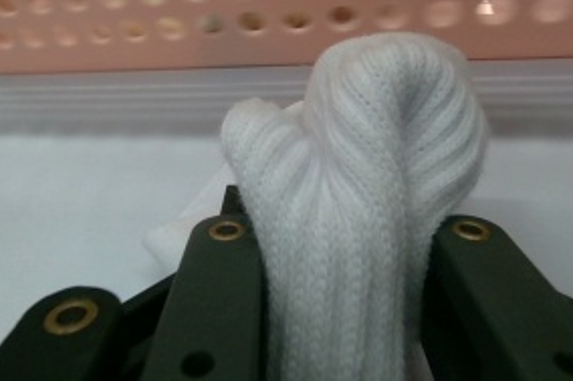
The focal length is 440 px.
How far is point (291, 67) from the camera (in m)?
0.16
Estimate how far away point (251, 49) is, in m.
0.15
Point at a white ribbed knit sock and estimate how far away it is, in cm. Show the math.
Pixel: (356, 166)
Edges: (257, 233), (469, 191)
Size in pixels = sqrt((469 - 257)**2 + (233 - 191)**2) = 216 px
Actual size ~ 4.1 cm
Depth = focal length * actual size / size in pixels = 440 * 4.1 / 216 = 8.4 cm
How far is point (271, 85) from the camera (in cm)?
15.8
